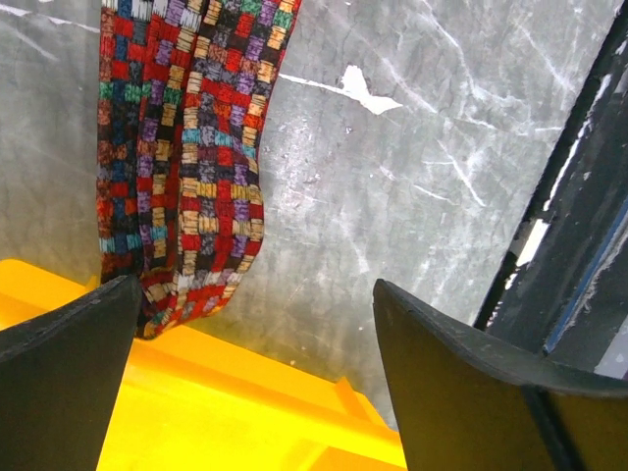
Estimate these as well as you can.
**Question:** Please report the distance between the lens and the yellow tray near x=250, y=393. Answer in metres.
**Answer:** roughly 0.170 m

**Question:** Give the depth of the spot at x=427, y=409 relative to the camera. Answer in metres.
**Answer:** roughly 0.100 m

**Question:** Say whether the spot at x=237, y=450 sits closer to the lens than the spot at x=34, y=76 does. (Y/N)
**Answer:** N

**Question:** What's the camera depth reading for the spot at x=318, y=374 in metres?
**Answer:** roughly 0.256 m

